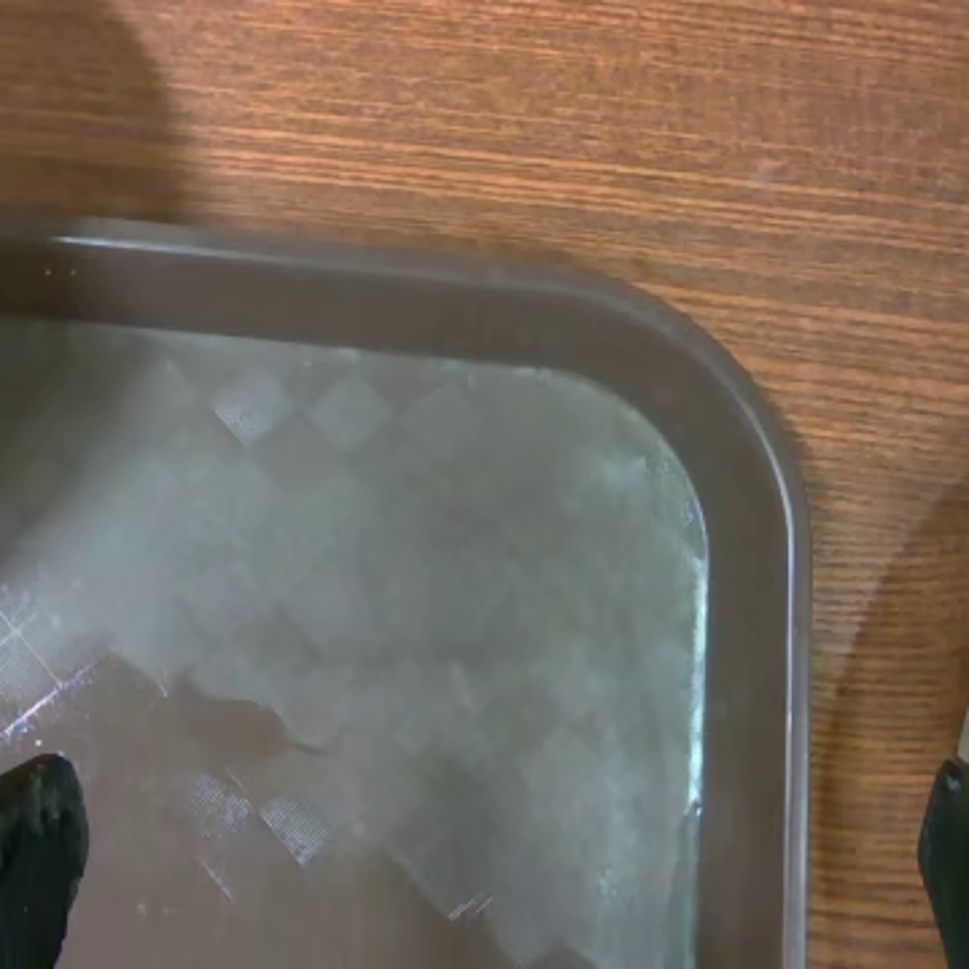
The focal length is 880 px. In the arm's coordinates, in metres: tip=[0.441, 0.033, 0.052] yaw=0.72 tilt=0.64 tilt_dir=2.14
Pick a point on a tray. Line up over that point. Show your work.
Tray: pixel (316, 539)
Spot straight below the gripper: (465, 750)
Error right in the image ~ -0.027 m
Error up in the image ~ 0.036 m
Image right, in the arm's axes = (cos(yaw), sin(yaw)) = (cos(0.72), sin(0.72)) = (0.752, 0.659)
Image up, in the arm's axes = (-sin(yaw), cos(yaw)) = (-0.659, 0.752)
Move = error right * image right + error up * image up = -0.027 * (0.752, 0.659) + 0.036 * (-0.659, 0.752) = (-0.044, 0.009) m
Goal = tip + move = (0.441, 0.033) + (-0.044, 0.009) = (0.397, 0.042) m
Length of the move = sqrt((-0.044)**2 + 0.009**2) = 0.045 m
Lined up before moving (within 0.02 m)? 0.045 >= 0.02, so no
